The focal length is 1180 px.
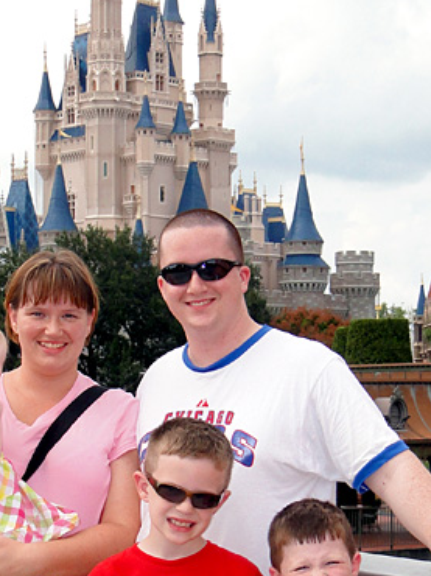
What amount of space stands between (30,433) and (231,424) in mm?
505

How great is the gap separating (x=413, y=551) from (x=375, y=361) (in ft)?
25.5

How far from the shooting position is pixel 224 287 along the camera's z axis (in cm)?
272

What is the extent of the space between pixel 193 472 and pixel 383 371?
2856cm

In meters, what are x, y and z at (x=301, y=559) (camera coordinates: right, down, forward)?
(0.17, 0.53, 2.27)

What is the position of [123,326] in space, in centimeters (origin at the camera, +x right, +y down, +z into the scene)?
(-386, 161, 4935)

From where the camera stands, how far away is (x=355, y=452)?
254 cm

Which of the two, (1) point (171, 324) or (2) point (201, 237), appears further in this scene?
(1) point (171, 324)

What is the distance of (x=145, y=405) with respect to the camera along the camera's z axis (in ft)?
9.36

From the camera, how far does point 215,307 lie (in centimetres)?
272

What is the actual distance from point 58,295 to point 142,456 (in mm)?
435

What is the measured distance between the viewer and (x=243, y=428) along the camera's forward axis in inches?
102

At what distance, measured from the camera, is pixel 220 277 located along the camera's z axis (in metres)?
2.72

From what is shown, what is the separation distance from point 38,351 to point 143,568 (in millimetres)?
655

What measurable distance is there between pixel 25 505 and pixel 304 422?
673 millimetres

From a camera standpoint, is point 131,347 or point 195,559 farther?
point 131,347

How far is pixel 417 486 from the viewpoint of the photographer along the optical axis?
2.44m

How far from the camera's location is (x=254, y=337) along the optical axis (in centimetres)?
278

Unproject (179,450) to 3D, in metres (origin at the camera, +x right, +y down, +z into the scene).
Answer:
(-0.07, 0.33, 2.34)

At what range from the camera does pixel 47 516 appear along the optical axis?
106 inches

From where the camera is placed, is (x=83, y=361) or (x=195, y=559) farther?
(x=83, y=361)
